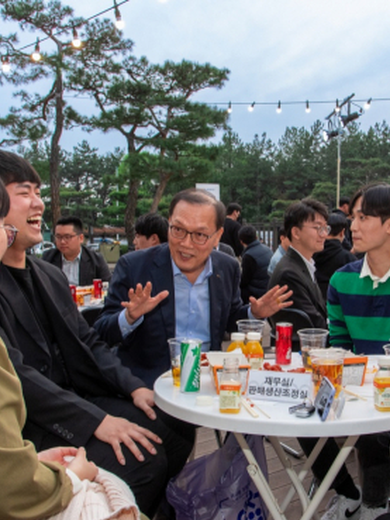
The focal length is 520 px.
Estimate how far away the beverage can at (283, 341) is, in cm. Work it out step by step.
Opposite edges: (283, 322), (283, 365)
Physical span ~ 18.0 cm
Span in pixels = 365 - 322 = 43 px
Distance from the camera = focal length * physical span / span in pixels = 520 * 18.0 / 43 = 217.7 cm
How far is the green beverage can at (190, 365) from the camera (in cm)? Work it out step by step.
Opposite edges: (191, 338), (189, 392)
Physical span ~ 18.4 cm
Span in pixels = sqrt((191 - 189)**2 + (392 - 338)**2) = 54 px
Distance from the camera = focal length * physical span / span in pixels = 520 * 18.4 / 54 = 177.2 cm
